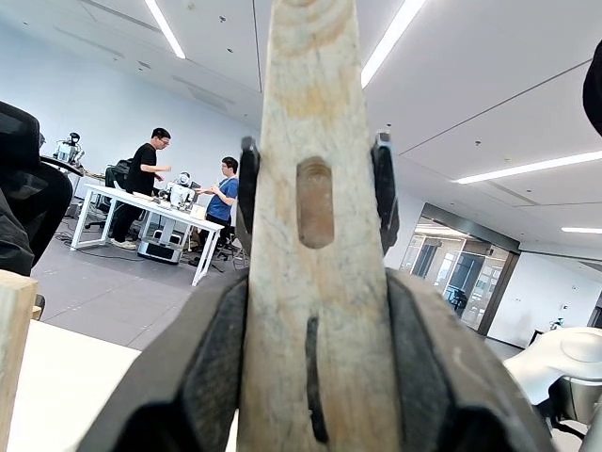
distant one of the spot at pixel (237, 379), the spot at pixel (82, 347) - The spot at pixel (82, 347)
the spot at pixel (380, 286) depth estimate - 8.0 centimeters
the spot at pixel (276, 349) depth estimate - 7.7 centimeters
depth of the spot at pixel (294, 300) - 8.0 centimeters
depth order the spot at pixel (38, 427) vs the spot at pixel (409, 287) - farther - The spot at pixel (38, 427)
